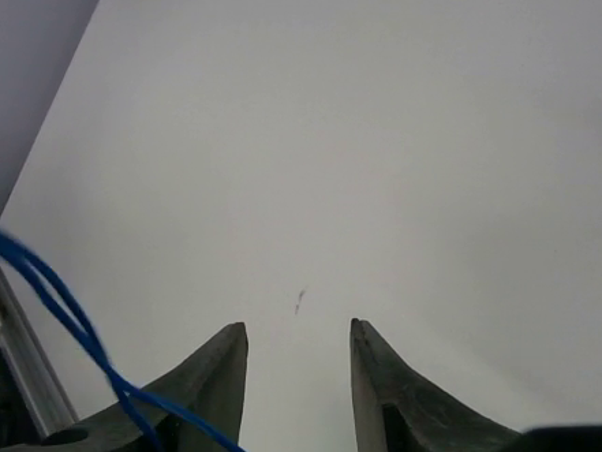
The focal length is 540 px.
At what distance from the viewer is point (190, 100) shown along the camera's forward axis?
41.3 cm

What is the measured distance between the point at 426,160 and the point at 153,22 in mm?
323

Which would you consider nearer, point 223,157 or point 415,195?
point 415,195

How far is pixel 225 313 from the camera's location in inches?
12.90

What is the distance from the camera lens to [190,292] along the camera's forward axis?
35.4 centimetres

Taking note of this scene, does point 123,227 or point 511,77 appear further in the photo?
point 123,227

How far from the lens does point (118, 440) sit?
0.070m

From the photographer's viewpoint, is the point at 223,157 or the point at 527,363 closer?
the point at 527,363

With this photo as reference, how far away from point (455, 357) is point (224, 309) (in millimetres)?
152

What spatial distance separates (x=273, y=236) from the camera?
1.045ft

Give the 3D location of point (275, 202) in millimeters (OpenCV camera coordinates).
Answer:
(-15, -13, 325)

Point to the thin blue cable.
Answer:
(59, 313)

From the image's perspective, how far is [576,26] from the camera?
0.764 ft

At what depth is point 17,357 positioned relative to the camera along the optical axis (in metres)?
0.479

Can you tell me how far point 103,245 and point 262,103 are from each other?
0.614 ft

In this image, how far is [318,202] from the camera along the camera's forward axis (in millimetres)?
302

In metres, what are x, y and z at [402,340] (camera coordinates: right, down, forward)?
(0.047, 0.053, 0.246)

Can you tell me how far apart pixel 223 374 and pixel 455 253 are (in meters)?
0.157
